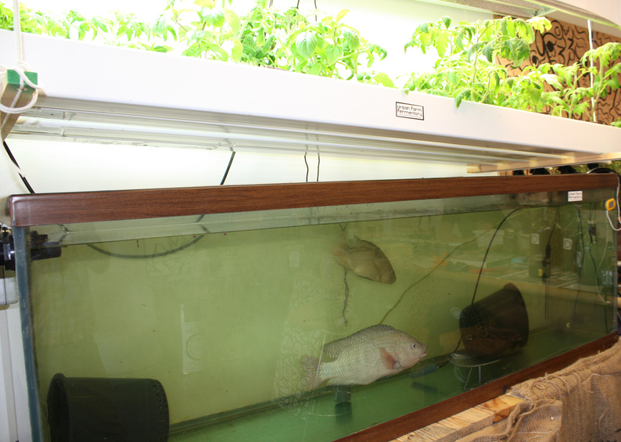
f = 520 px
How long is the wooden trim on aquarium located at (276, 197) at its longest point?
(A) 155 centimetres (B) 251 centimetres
(A) 155 centimetres
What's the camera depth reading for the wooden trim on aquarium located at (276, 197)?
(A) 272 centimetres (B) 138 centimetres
(B) 138 centimetres
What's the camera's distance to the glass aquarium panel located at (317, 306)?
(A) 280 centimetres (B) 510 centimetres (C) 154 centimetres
(C) 154 centimetres
